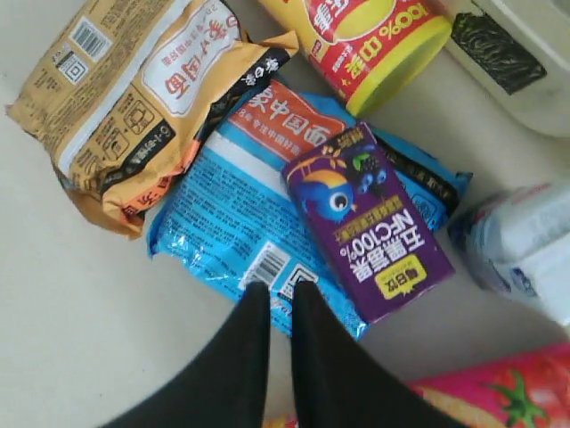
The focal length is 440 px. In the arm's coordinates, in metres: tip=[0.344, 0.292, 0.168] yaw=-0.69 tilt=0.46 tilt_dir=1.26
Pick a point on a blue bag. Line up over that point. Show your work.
Blue bag: pixel (231, 231)
Going straight down, the gripper lands at: (317, 268)
Offset right in the picture: about -0.049 m
Offset up in the picture: about 0.019 m
Picture right, in the arm's axes = (cos(yaw), sin(yaw)) = (cos(-0.69), sin(-0.69)) = (0.771, -0.637)
Picture up, in the arm's axes = (-sin(yaw), cos(yaw)) = (0.637, 0.771)
Move = offset right * picture right + offset up * picture up = -0.049 * (0.771, -0.637) + 0.019 * (0.637, 0.771) = (-0.026, 0.046) m
Target = tip + move = (0.344, 0.292) + (-0.026, 0.046) = (0.318, 0.338) m
Distance to move = sqrt((-0.026)^2 + 0.046^2) = 0.053 m
Already lined up (within 0.02 m)? 0.053 >= 0.02, so no
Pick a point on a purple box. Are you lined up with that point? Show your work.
Purple box: pixel (366, 218)
Going straight down, the gripper lands at: (317, 268)
Offset right in the picture: about 0.026 m
Offset up in the picture: about 0.027 m
Picture right, in the arm's axes = (cos(yaw), sin(yaw)) = (cos(-0.69), sin(-0.69)) = (0.771, -0.637)
Picture up, in the arm's axes = (-sin(yaw), cos(yaw)) = (0.637, 0.771)
Move = offset right * picture right + offset up * picture up = 0.026 * (0.771, -0.637) + 0.027 * (0.637, 0.771) = (0.037, 0.004) m
Target = tip + move = (0.344, 0.292) + (0.037, 0.004) = (0.381, 0.296) m
Distance to move = sqrt(0.037^2 + 0.004^2) = 0.037 m
Lined up (within 0.02 m)? 0.037 >= 0.02, so no
